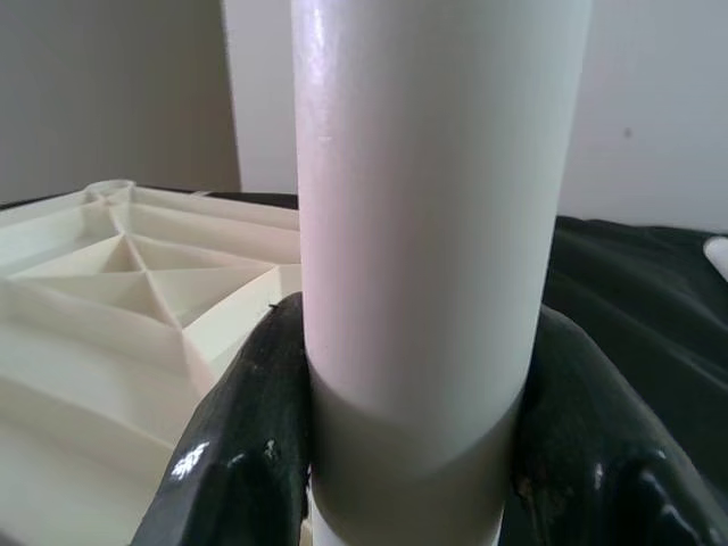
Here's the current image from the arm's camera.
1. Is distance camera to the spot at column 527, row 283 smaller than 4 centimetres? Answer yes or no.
no
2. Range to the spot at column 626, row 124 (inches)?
About 18.4 inches from the camera.
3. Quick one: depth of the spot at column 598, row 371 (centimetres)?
The depth is 6.2 centimetres.
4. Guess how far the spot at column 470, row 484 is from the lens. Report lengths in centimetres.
About 6.7 centimetres from the camera.
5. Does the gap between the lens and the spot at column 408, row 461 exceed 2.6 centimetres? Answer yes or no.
yes
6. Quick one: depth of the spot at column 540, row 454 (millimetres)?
Its depth is about 61 millimetres.
